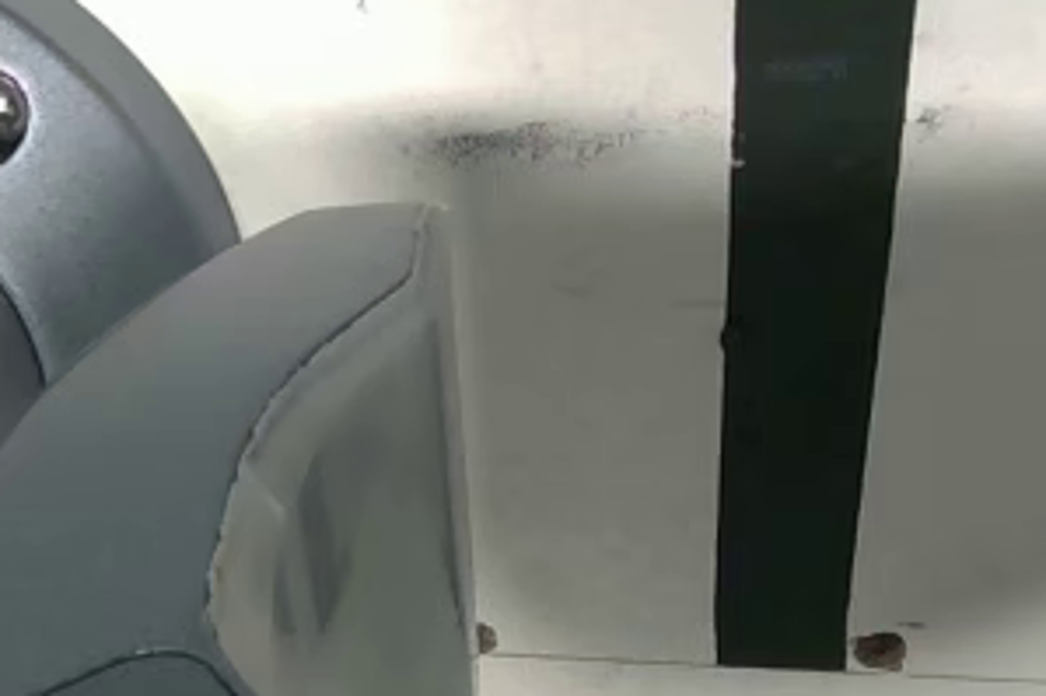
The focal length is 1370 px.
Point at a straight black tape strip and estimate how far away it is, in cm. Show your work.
Pixel: (834, 138)
Endpoints: (731, 122), (902, 139)
Span in pixels = √((902 − 731)² + (139 − 122)²) = 172 px
Real span ≈ 2.0 cm
Depth = focal length × real span ÷ span in pixels = 1370 × 2.0 ÷ 172 = 15.9 cm
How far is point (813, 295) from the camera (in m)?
0.177
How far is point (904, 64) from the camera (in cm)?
15.8
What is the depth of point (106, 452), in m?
0.090
